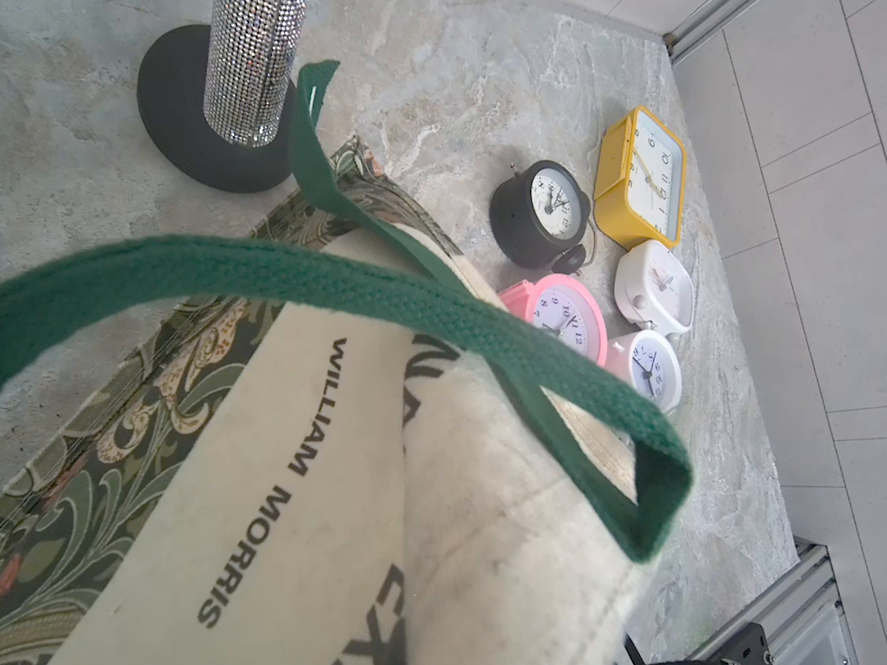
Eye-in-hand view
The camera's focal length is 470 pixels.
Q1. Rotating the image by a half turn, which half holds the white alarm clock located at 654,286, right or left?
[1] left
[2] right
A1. 1

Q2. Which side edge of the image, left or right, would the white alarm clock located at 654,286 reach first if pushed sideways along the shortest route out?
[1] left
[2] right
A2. 2

